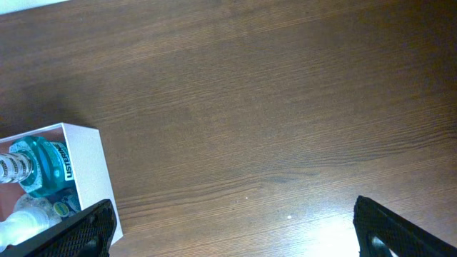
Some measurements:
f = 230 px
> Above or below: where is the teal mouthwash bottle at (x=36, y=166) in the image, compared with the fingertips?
Above.
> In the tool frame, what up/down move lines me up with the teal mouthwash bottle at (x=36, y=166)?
Down by 8.7 centimetres.
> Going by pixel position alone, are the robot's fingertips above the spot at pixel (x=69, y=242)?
Yes.
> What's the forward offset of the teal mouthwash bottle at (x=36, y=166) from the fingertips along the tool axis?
About 15.9 centimetres.
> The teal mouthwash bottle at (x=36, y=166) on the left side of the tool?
Yes.
